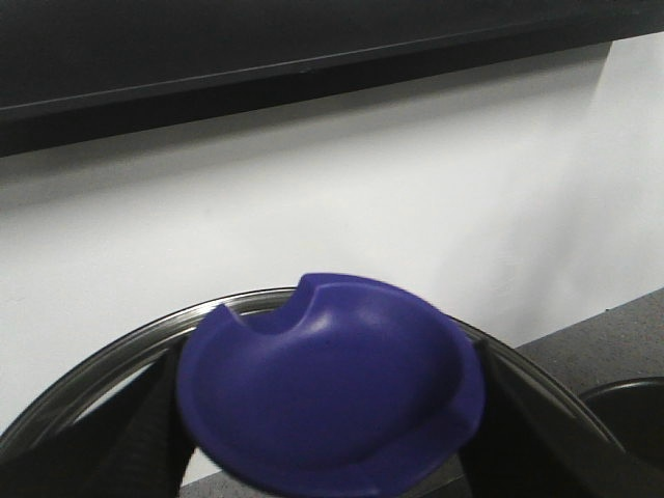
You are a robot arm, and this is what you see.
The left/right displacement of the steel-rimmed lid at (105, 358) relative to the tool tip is 0.070 m left.
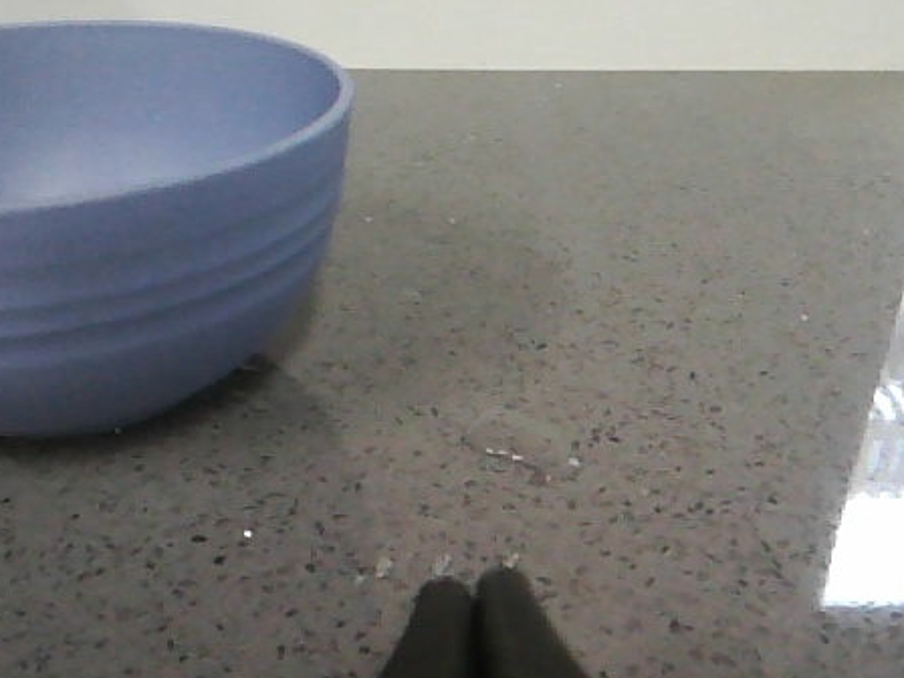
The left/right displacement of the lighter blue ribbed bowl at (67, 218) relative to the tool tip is 0.072 m left.
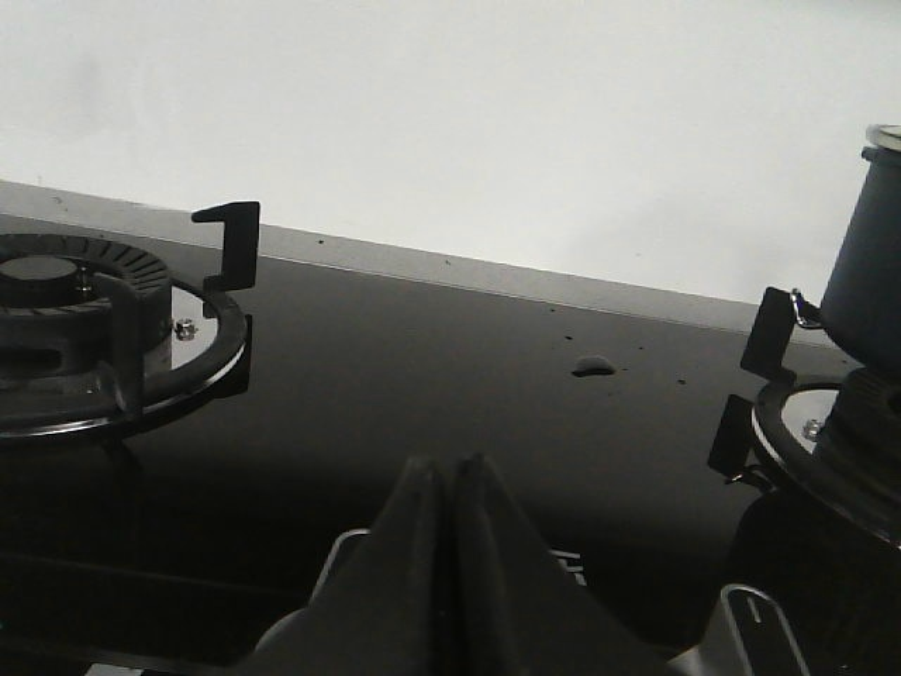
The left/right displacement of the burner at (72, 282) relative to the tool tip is 0.169 m left.
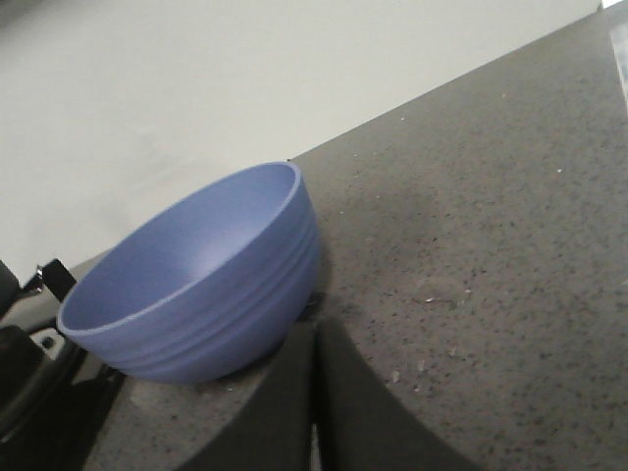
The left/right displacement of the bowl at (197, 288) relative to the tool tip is 0.049 m left.
